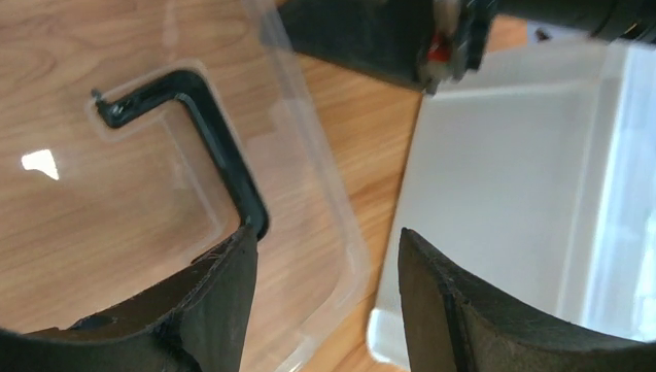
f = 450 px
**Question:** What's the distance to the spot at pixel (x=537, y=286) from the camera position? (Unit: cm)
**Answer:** Around 20.8 centimetres

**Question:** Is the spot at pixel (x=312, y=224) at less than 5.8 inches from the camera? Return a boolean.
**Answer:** False

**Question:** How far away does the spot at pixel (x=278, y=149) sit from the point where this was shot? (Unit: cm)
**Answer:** Around 22.6 centimetres

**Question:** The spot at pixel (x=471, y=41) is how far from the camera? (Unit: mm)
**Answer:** Around 149 millimetres

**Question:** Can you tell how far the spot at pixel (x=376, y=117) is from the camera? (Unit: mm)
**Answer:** Around 273 millimetres

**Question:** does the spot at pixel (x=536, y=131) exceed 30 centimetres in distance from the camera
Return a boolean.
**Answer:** False

